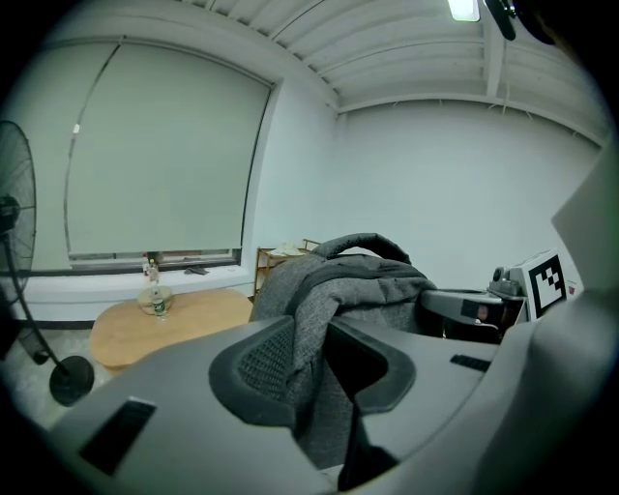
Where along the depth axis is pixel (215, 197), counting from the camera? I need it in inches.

55.7 in

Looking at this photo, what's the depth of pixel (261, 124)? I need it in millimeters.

1489 mm

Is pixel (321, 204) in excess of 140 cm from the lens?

yep

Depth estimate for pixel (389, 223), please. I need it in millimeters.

1756 mm

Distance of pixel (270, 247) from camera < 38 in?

nope

